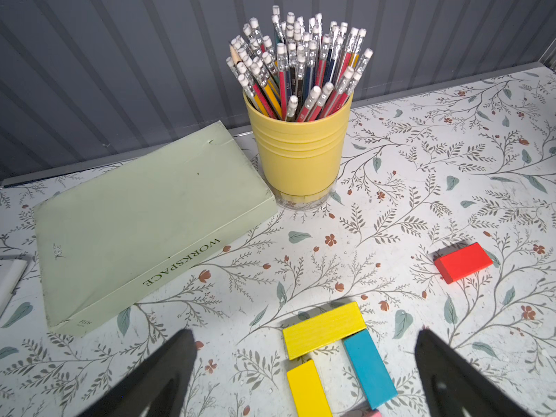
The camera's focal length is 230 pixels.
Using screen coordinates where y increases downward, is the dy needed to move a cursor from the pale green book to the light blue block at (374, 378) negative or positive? Positive
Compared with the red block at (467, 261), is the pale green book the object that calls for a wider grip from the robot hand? Yes
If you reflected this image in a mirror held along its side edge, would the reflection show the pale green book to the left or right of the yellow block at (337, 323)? Right
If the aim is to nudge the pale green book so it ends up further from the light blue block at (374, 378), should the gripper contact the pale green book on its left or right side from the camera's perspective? Right
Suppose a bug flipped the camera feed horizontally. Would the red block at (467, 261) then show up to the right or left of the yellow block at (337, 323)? Left
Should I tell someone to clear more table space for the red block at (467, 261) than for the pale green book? No
